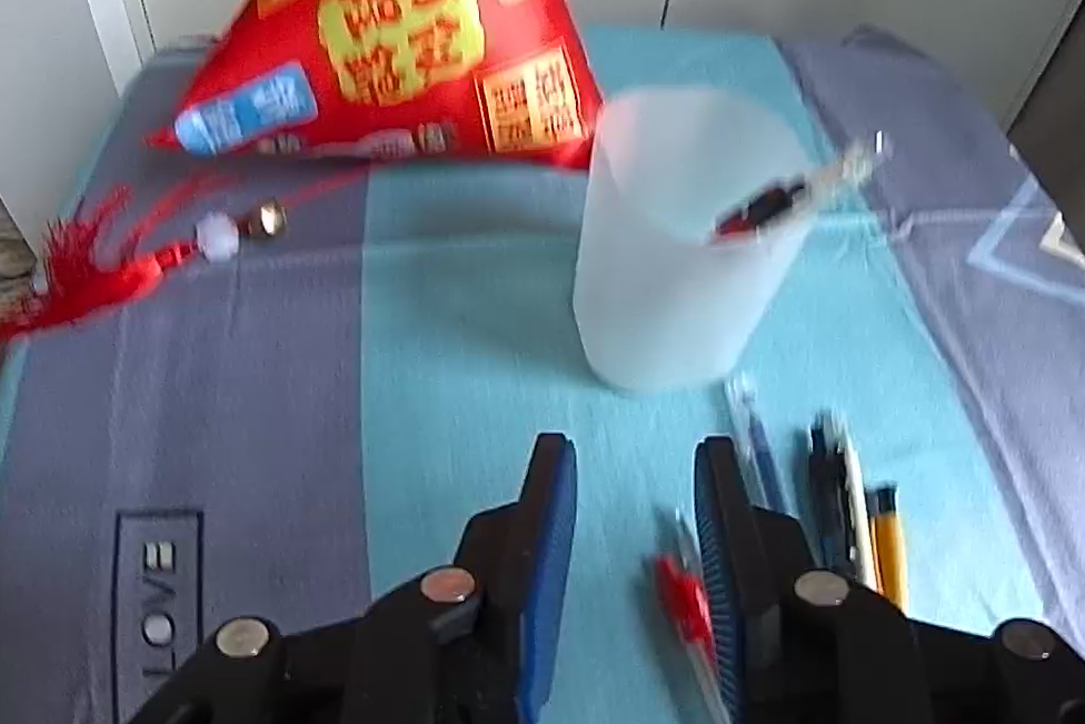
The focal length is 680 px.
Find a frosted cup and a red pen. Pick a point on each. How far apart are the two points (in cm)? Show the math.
Frosted cup: at (668, 304), depth ≈ 21.5 cm
Red pen: at (680, 589), depth ≈ 20.7 cm
Difference in the image plane ≈ 9.4 cm
Depth difference = 21.5 - 20.7 = 0.8 cm
Total distance = √(difference in the image plane² + depth difference²) = √(9.4² + 0.8²) = 9.4 cm
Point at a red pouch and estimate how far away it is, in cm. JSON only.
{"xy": [408, 28], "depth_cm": 23.3}
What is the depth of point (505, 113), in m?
0.278
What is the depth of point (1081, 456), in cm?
27.2
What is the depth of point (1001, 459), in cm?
26.5
